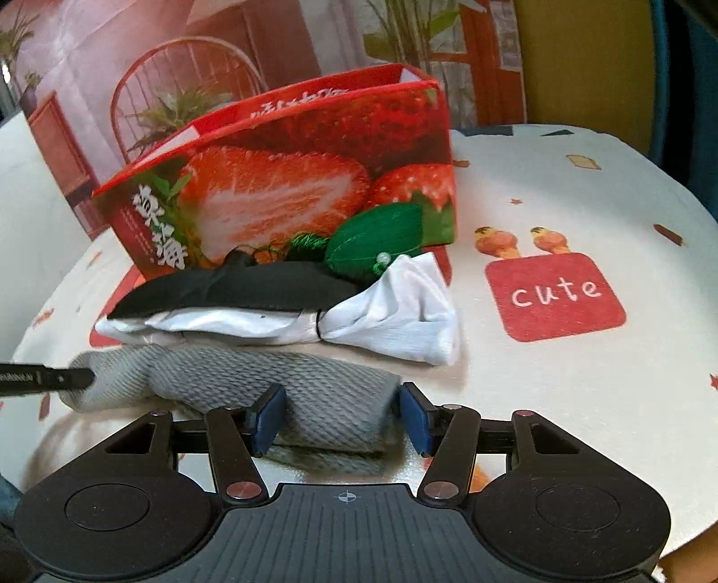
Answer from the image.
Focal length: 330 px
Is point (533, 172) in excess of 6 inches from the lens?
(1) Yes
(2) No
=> (1)
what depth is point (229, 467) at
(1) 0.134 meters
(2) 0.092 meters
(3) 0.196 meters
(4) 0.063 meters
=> (4)
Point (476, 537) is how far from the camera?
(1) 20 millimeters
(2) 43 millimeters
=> (2)
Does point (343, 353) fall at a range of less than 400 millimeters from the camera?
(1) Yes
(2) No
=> (1)
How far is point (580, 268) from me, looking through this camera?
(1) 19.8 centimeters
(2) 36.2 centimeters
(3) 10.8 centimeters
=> (1)
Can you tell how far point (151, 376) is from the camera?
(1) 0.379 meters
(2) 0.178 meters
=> (2)
